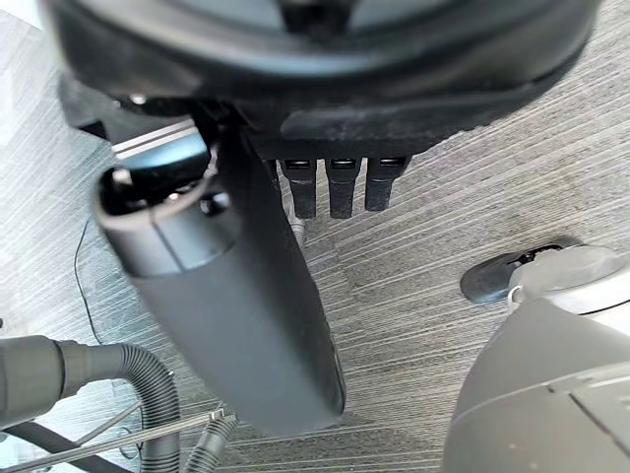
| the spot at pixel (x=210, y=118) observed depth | 5.8 cm |
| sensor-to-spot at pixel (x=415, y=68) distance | 4.4 cm |
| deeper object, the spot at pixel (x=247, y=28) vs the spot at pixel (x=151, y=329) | the spot at pixel (x=151, y=329) |
